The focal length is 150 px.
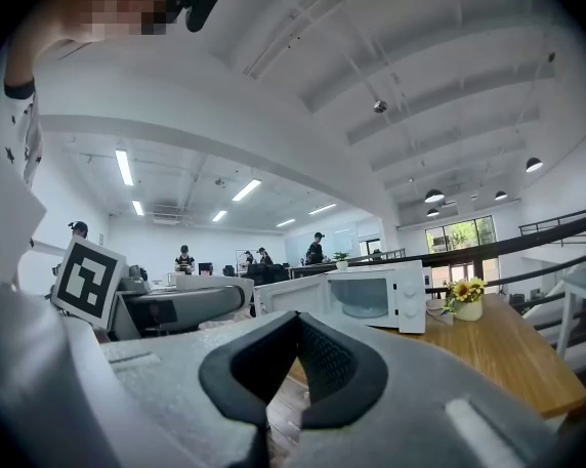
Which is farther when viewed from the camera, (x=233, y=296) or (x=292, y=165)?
(x=292, y=165)

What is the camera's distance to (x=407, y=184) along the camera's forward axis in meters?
4.353

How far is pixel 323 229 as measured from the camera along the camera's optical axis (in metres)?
5.861

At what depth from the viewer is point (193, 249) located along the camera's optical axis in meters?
5.247

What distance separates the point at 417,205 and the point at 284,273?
18.988ft

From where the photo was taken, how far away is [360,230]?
17.377ft

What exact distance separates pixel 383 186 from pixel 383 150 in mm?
1597

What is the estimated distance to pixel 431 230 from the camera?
4.513m

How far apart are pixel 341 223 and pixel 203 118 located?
5204mm

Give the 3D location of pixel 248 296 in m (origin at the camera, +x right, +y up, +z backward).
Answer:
(-0.048, -0.067, -0.156)

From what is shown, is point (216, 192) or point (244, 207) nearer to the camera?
point (216, 192)

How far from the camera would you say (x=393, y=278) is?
51.4cm

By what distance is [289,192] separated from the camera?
503.0 cm

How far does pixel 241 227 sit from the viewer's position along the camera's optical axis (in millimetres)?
5961

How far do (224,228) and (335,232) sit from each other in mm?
4306

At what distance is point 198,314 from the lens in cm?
11.4

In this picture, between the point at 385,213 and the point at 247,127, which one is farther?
the point at 385,213

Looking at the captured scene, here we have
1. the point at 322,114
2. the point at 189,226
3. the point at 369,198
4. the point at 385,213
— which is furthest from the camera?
the point at 189,226

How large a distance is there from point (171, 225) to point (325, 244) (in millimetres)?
5862

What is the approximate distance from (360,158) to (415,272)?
4079 mm

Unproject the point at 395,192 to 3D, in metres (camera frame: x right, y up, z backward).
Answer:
(3.686, 1.542, -4.811)

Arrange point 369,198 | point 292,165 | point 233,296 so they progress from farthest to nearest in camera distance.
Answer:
1. point 369,198
2. point 292,165
3. point 233,296

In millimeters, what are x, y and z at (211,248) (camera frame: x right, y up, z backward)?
(-3095, -531, -5510)
